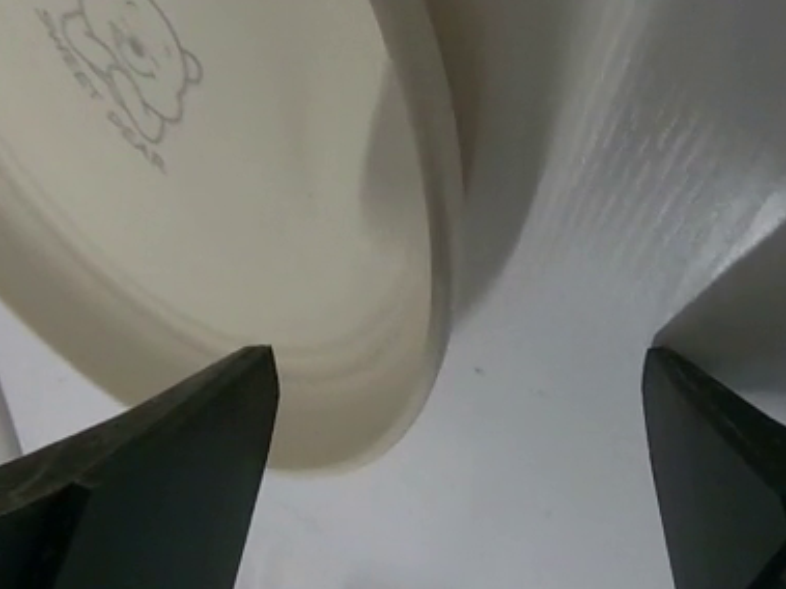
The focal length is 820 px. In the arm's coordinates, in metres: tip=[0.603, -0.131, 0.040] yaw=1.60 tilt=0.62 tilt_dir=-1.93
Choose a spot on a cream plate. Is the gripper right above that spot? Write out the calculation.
Cream plate: pixel (119, 83)
Where the gripper would land: (505, 319)
Offset right in the picture ≈ -0.099 m
Offset up in the picture ≈ 0.027 m
Picture right, in the arm's axes = (cos(yaw), sin(yaw)) = (cos(1.60), sin(1.60)) = (-0.029, 1.000)
Picture up, in the arm's axes = (-sin(yaw), cos(yaw)) = (-1.000, -0.029)
Move = offset right × picture right + offset up × picture up = -0.099 × (-0.029, 1.000) + 0.027 × (-1.000, -0.029) = (-0.024, -0.100) m
New position = tip + move = (0.603, -0.131) + (-0.024, -0.100) = (0.579, -0.231) m
Distance to move = √((-0.024)² + (-0.100)²) = 0.103 m
Lined up (within 0.02 m)? 0.103 ≥ 0.02, so no
